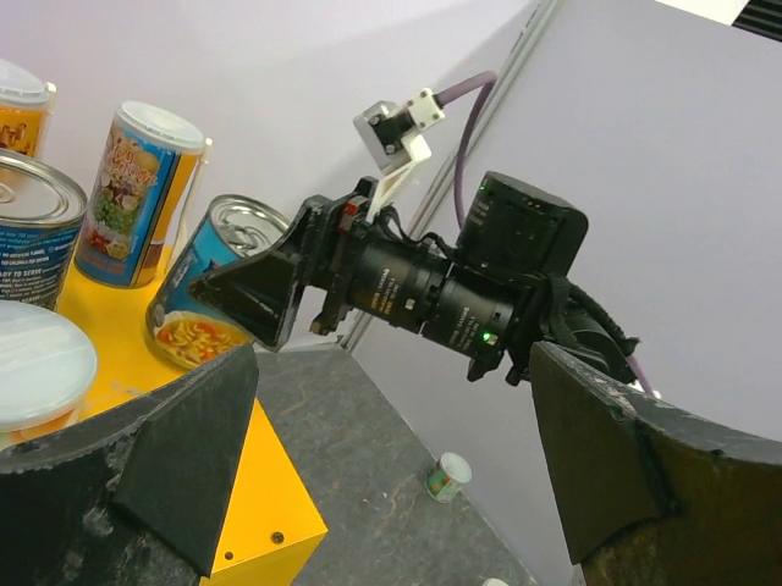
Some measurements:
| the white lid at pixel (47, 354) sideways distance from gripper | left: 0.156 m |
